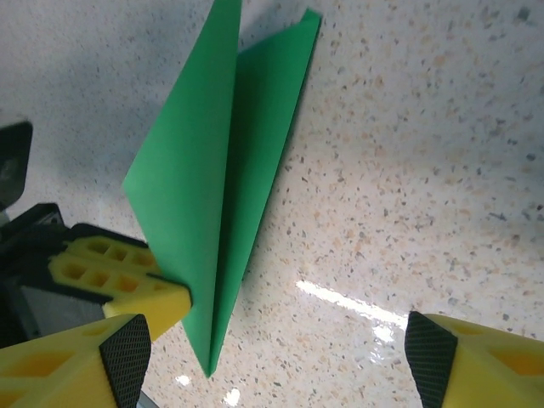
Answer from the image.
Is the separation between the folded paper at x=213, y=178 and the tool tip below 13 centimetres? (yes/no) Yes
